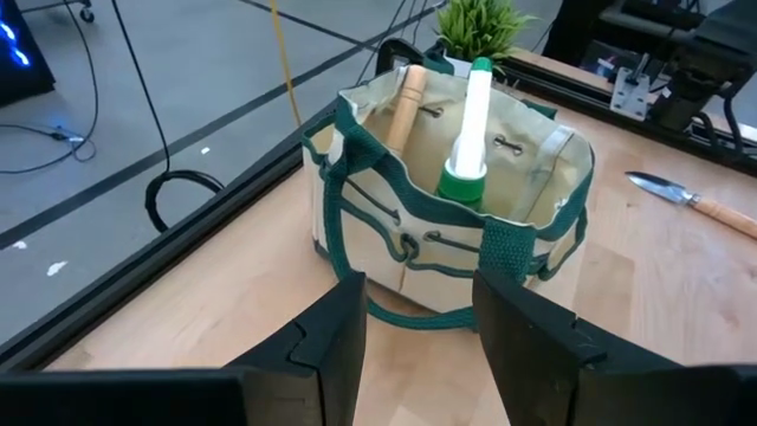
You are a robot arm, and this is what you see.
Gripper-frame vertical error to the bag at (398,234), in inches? 1.3 inches down.
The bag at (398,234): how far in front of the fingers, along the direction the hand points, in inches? Around 4.5 inches.
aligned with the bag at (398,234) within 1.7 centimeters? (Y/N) N.
